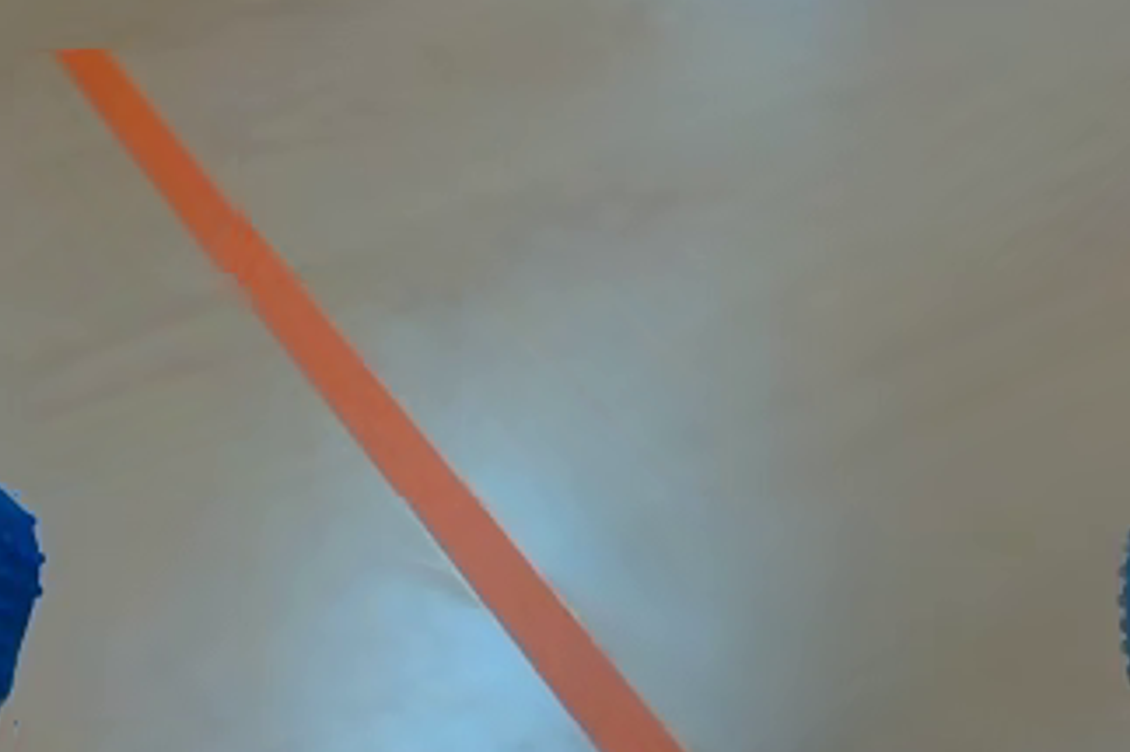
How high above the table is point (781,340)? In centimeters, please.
0.0 cm

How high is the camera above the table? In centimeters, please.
32.8 cm

